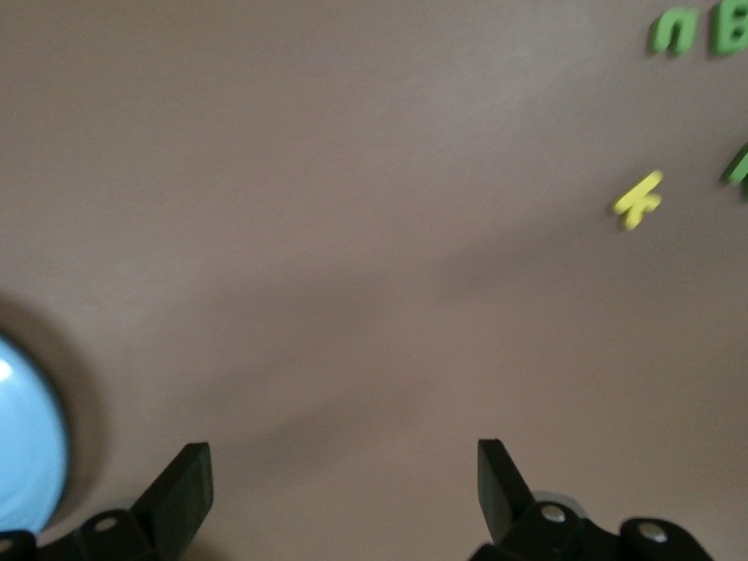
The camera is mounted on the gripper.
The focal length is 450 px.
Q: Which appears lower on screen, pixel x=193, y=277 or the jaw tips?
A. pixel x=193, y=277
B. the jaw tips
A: B
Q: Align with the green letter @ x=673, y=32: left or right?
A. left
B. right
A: B
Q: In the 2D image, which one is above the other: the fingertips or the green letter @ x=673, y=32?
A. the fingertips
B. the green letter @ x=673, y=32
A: B
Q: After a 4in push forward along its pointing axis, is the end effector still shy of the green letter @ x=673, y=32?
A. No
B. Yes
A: B
